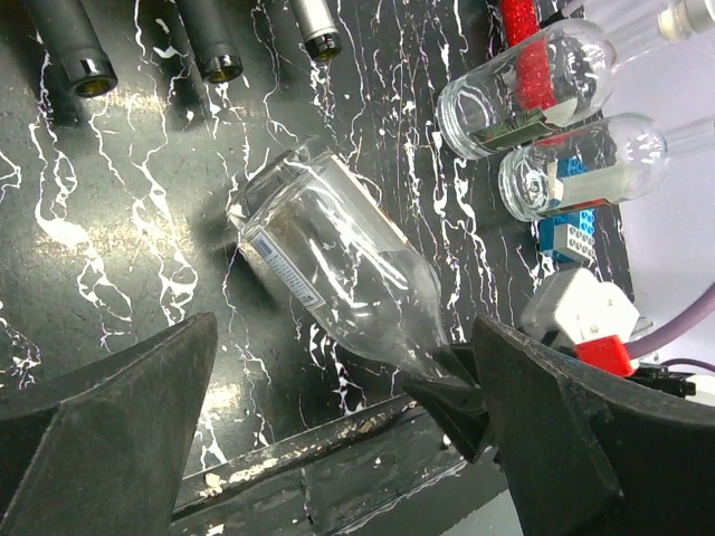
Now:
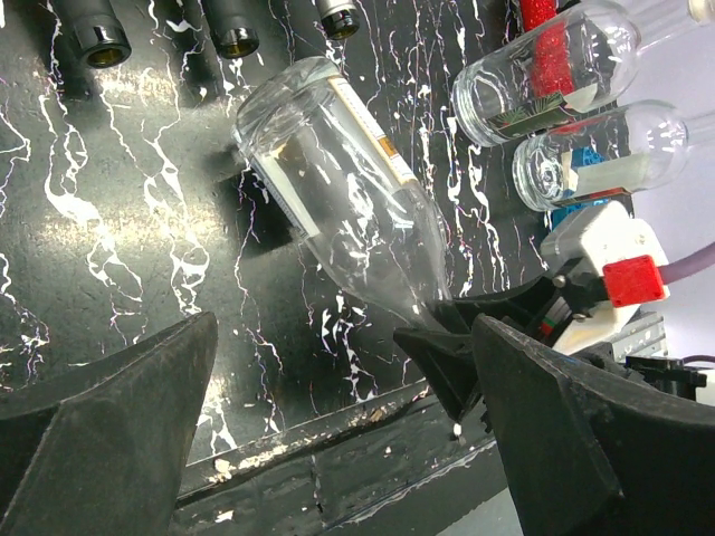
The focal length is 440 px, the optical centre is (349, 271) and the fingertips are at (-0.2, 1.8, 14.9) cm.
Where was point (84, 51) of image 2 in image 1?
[72, 83]
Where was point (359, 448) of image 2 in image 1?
[348, 459]
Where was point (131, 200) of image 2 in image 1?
[120, 222]
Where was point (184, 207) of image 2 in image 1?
[172, 228]
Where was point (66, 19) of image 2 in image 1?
[54, 54]
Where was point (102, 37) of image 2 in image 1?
[89, 69]
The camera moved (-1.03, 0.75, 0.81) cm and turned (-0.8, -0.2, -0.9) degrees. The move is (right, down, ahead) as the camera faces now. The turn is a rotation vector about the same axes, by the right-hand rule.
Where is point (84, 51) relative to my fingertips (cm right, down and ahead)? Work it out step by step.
Match in image 1: (72, 83)
Lens distortion: small
Corrected for the turn = (72, 83) rotated by (0.8, 0.2, 0.9) degrees = (75, 72)
Shift in y = 72 - 51 = 21 px
Pixels from centre = 72 - 271 = -199 px
Depth = (focal length · move down - pixels from centre · move ahead) / shift = (440 · 0.75 - (-199) · 0.81) / 21 = (330 - (-161.19)) / 21 = 491.19 / 21 = 23.4 cm
Right of the camera ≈ -14.3 cm
Down from the camera ≈ -11.9 cm
Offset = (right, down, depth) - fingertips = (-14.3, -11.9, 23.4) - (-0.2, 1.8, 14.9) = (-14.1, -13.7, 8.5) cm
Between the fingers? no
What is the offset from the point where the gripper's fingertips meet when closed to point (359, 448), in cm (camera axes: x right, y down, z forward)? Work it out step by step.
Match in image 1: (348, 459)
Lens distortion: small
Corrected for the turn = (348, 459) rotated by (0.8, 0.2, 0.9) degrees = (347, 452)
Shift in x = 347 - 359 = -12 px
Pixels from centre = 347 - 349 = -2 px
Depth = (focal length · move right - pixels from centre · move ahead) / shift = (440 · (-1.03) - (-2) · 0.81) / (-12) = (-453.2 - (-1.62)) / (-12) = -451.58 / (-12) = 37.6 cm
Right of the camera = (x - centre x) · depth / focal length = (359 - 349) · 37.6 / 440 = 0.9 cm
Down from the camera = (y - centre y) · depth / focal length = (448 - 271) · 37.6 / 440 = 15.1 cm
Offset = (right, down, depth) - fingertips = (0.9, 15.1, 37.6) - (-0.2, 1.8, 14.9) = (1.1, 13.3, 22.7) cm
Between the fingers? no
